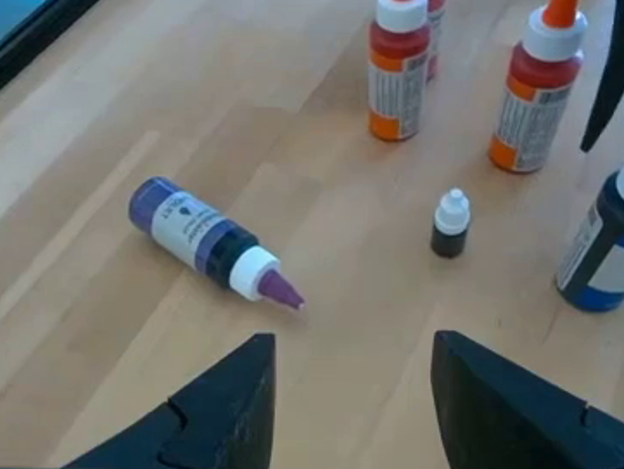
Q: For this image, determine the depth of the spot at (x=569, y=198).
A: 342mm
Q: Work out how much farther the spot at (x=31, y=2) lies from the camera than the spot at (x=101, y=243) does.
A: 223mm
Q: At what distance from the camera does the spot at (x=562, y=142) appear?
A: 369mm
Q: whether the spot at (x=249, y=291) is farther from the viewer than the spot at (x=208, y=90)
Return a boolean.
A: false
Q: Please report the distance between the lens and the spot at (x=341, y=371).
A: 289mm
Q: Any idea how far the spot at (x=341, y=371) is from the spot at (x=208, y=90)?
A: 245mm
